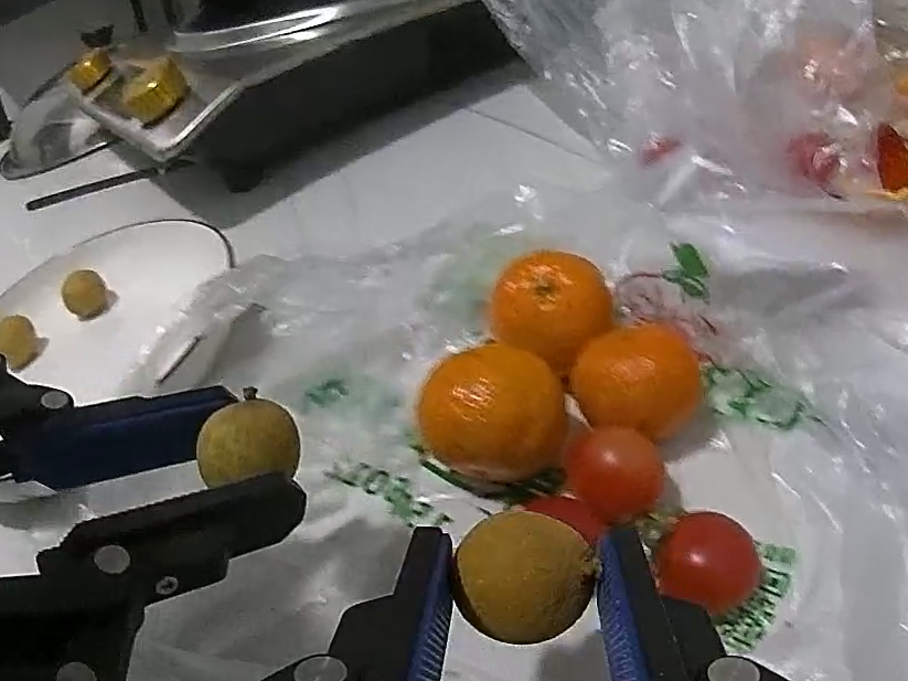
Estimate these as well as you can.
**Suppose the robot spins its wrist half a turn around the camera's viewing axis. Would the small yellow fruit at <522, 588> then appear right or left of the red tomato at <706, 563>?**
right

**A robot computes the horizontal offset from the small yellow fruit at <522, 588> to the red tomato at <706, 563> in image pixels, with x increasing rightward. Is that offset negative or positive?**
positive

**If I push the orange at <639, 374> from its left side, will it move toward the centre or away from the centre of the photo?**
away from the centre

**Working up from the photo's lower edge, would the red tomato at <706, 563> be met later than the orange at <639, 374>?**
no

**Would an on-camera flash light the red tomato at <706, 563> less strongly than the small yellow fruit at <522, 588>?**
yes

